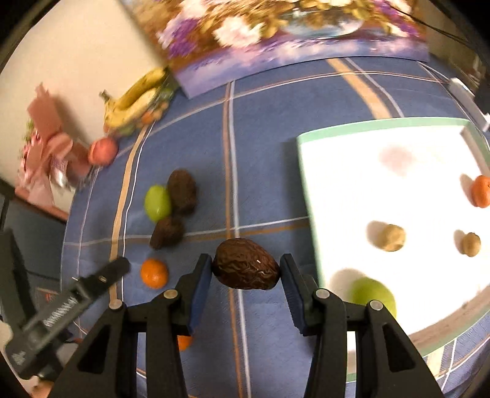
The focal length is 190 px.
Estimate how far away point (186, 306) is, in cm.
7.2
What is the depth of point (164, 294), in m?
0.076
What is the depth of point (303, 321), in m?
0.066
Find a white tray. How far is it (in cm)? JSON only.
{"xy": [383, 196], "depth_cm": 15.0}
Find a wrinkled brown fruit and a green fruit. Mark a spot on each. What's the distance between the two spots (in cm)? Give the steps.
Wrinkled brown fruit: at (246, 264), depth ≈ 10.8 cm
Green fruit: at (372, 295), depth ≈ 10.5 cm
Difference across the image ≈ 9.9 cm
Depth difference = 10.8 - 10.5 = 0.3 cm
Distance = sqrt(difference across the image^2 + depth difference^2) = sqrt(9.9^2 + 0.3^2) = 9.9 cm
